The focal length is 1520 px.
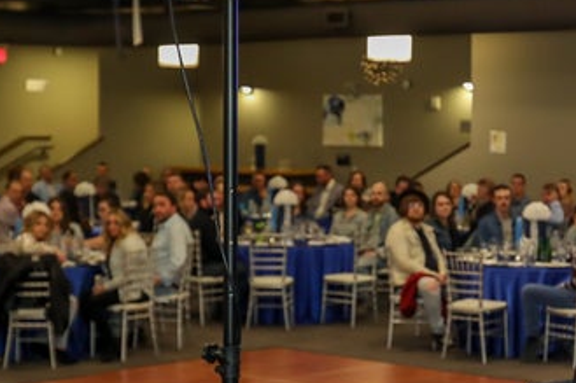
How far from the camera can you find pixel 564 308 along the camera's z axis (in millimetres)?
11211

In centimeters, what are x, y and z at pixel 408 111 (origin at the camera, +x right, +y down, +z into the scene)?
(176, -117, 2217)

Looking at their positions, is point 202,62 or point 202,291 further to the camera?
point 202,62

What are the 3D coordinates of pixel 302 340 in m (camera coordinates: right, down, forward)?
(0.12, 1.23, 12.57)

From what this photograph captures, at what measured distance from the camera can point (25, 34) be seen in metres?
17.8

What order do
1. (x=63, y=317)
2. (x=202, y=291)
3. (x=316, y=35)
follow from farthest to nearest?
(x=316, y=35), (x=202, y=291), (x=63, y=317)

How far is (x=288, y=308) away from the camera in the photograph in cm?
1320

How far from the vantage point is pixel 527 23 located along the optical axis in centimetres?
1419

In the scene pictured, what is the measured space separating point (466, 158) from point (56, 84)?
910 centimetres

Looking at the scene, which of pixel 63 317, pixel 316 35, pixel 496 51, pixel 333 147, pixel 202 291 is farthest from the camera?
pixel 333 147

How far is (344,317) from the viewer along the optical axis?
1401 cm

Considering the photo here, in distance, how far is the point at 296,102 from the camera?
2376 centimetres

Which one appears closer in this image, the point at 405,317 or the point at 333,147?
the point at 405,317

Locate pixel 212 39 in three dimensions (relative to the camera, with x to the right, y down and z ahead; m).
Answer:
(-0.85, -1.72, 17.37)

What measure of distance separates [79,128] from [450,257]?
1548 cm

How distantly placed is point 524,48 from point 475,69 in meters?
0.82

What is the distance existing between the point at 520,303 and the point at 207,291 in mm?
3244

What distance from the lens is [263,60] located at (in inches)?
955

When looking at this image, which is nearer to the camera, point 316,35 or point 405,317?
point 405,317

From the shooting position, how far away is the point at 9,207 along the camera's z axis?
14.3 meters

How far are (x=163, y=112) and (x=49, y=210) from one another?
1266 centimetres

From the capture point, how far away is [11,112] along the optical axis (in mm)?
25547

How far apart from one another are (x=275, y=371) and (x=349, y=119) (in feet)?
40.1
